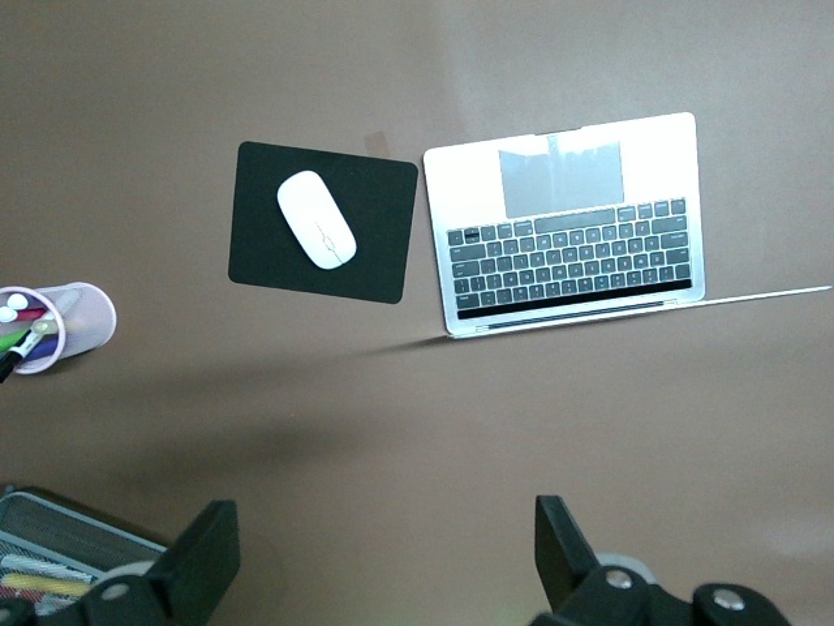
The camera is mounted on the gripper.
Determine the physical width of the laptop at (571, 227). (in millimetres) 299 mm
